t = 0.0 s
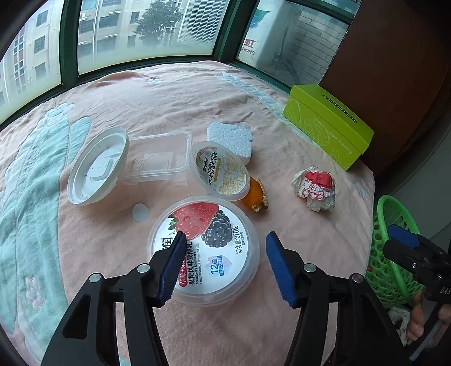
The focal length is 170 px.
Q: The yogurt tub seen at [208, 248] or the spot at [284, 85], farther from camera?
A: spot at [284, 85]
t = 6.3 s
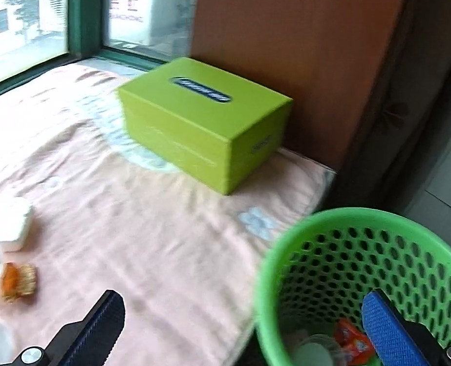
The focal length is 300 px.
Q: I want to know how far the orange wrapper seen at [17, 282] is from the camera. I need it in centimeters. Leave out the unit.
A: 22.9
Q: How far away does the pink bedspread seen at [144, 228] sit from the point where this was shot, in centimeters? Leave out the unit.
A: 32.5
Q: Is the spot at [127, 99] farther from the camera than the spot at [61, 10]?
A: no
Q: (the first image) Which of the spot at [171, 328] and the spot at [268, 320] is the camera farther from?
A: spot at [268, 320]
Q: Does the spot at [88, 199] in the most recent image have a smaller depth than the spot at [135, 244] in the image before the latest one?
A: no
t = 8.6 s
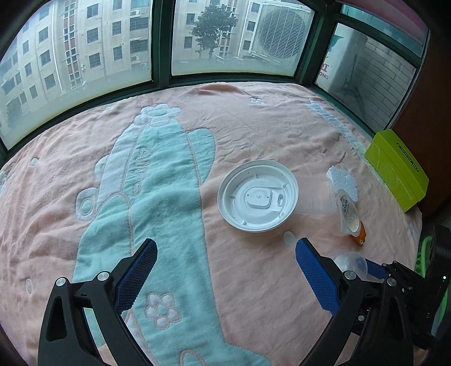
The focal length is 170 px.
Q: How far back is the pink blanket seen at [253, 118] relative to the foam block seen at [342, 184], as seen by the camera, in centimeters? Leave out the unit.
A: 11.0
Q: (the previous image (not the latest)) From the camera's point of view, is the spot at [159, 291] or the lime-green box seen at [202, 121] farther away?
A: lime-green box seen at [202, 121]
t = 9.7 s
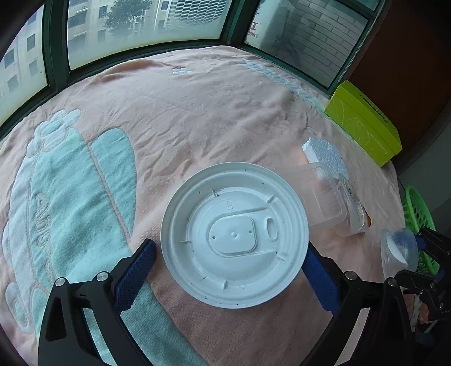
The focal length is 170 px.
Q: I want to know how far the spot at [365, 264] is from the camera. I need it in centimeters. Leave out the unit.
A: 14.9
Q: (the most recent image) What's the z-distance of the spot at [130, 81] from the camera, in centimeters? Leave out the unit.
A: 21.7
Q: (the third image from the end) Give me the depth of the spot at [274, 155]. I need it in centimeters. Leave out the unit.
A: 44.6
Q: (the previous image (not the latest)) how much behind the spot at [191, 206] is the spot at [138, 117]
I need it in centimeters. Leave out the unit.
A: 9.9
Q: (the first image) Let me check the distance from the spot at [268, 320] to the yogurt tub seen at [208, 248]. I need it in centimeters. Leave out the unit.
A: 9.4
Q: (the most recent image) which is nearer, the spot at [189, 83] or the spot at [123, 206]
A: spot at [123, 206]
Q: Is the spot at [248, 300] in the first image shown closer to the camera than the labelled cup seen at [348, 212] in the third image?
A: yes
